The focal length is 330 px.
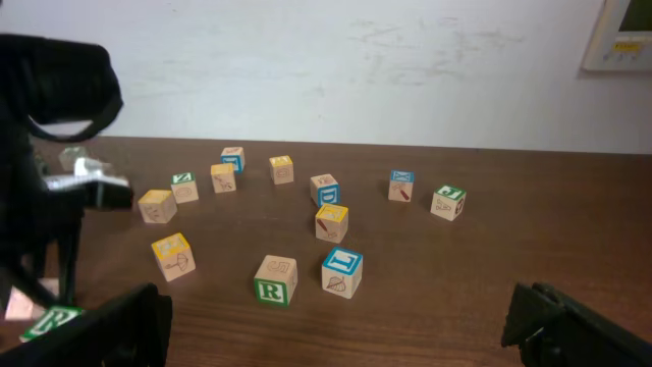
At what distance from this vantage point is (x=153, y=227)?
0.409 metres

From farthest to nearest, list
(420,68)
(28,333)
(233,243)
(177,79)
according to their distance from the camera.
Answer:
(177,79) > (420,68) > (233,243) > (28,333)

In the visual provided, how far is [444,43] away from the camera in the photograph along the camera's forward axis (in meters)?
0.530

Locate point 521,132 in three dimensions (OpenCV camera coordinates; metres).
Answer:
(0.356, -0.090, 0.590)

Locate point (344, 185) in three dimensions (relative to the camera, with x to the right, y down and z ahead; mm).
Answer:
(33, 4, 495)

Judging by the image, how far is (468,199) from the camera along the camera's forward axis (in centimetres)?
45.7

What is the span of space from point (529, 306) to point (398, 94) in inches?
21.05

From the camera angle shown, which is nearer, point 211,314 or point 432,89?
point 211,314

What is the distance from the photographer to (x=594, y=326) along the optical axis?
65mm

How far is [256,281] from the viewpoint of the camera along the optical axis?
0.294 meters

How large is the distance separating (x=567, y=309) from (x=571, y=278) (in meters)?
0.327

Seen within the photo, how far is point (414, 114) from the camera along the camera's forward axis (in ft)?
1.948

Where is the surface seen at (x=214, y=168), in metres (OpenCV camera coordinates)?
(-0.157, -0.020, 0.478)

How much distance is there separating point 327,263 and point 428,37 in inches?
16.36

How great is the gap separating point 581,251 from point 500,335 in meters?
0.174

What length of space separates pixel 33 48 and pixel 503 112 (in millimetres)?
628

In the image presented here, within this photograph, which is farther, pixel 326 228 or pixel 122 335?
pixel 326 228

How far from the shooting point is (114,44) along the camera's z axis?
1.923 feet

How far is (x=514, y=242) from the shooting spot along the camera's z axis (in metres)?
0.377

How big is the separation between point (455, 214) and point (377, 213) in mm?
97

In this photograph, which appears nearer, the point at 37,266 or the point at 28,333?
the point at 28,333

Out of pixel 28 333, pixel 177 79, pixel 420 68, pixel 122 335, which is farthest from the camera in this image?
pixel 177 79

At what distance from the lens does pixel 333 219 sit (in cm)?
36.7
